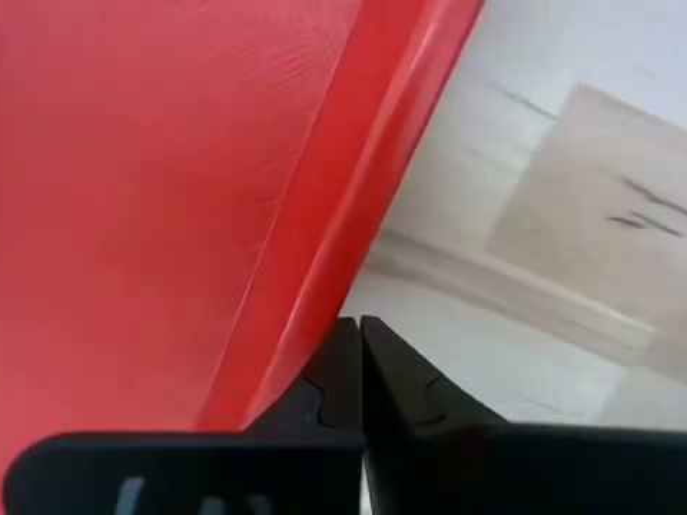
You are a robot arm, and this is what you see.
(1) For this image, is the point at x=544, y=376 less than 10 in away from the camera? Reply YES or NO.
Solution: YES.
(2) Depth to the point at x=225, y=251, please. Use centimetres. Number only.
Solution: 12.2
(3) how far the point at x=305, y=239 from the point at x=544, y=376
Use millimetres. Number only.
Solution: 75
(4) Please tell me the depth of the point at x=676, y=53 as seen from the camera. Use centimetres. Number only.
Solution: 10.8
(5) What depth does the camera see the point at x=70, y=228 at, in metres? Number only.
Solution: 0.121
